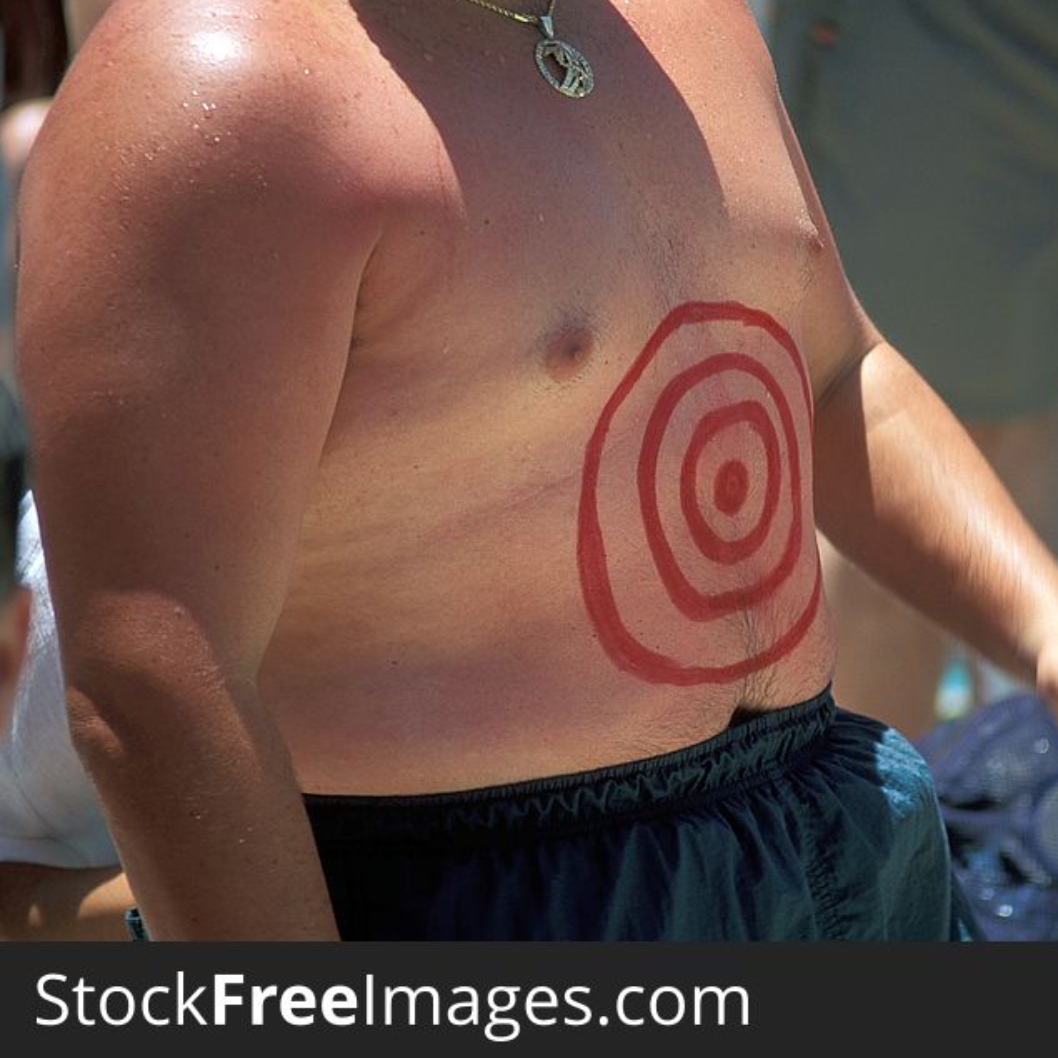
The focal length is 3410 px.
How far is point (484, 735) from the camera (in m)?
1.883
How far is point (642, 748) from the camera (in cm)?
194.6
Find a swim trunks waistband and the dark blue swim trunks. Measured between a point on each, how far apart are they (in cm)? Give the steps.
Swim trunks waistband: at (580, 792), depth ≈ 191.9 cm
Dark blue swim trunks: at (665, 847), depth ≈ 193.4 cm
Offset in the image plane ≈ 5.7 cm
Depth offset = 193.4 − 191.9 = 1.5 cm
Straight-line distance = √(offset in the image plane² + depth offset²) = √(5.7² + 1.5²) = 5.9 cm
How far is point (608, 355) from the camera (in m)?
1.895
